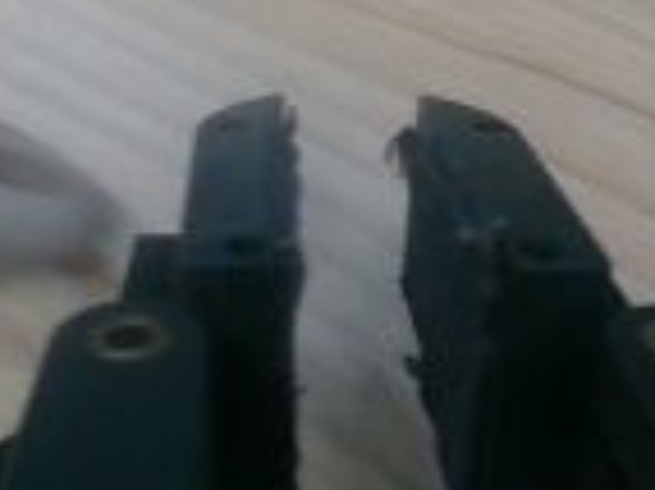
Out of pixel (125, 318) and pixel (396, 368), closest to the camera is pixel (125, 318).
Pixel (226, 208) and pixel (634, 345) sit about 33mm from each other.
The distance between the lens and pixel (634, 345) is 74mm.
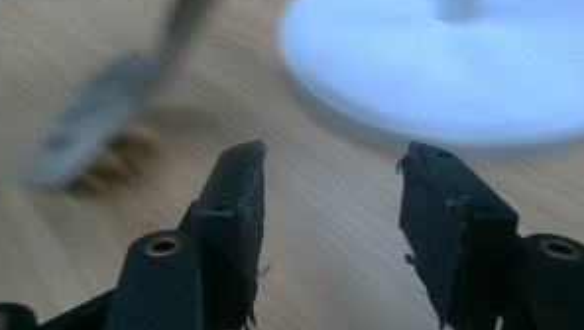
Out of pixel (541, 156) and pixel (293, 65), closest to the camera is pixel (541, 156).
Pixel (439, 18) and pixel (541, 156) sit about 106mm from each other.
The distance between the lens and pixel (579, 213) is 167mm.
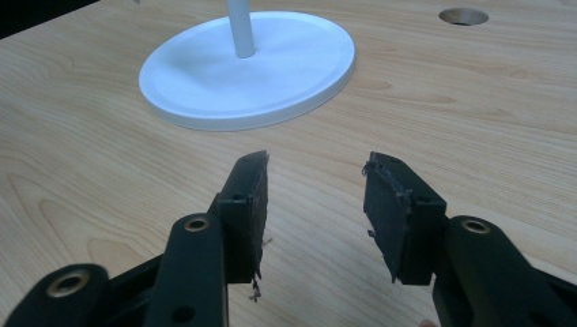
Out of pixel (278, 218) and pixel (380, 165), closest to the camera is pixel (380, 165).
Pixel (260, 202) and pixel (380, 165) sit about 39mm from each other.
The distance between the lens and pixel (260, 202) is 87mm.
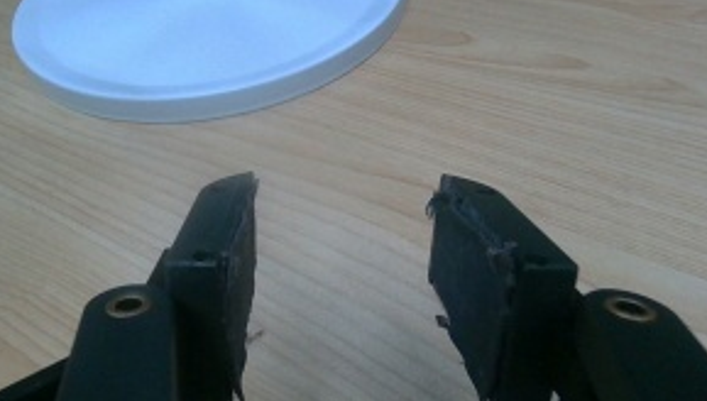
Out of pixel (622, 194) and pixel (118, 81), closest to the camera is pixel (622, 194).
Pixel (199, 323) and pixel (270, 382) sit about 78mm from each other.
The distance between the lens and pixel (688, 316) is 159mm.
